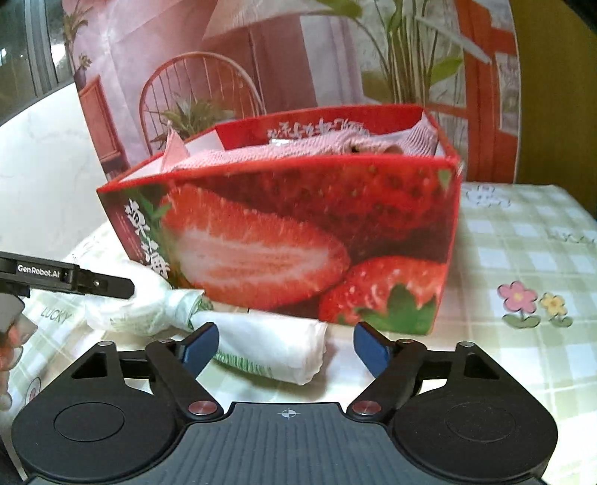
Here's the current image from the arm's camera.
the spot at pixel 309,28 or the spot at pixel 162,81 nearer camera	The spot at pixel 309,28.
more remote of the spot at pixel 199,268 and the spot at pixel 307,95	The spot at pixel 307,95.
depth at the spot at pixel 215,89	52 cm.
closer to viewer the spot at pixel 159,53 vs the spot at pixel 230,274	The spot at pixel 230,274.
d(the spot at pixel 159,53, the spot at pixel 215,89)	21 cm.
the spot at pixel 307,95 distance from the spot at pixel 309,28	14 cm.
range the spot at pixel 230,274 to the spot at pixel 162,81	62 cm.
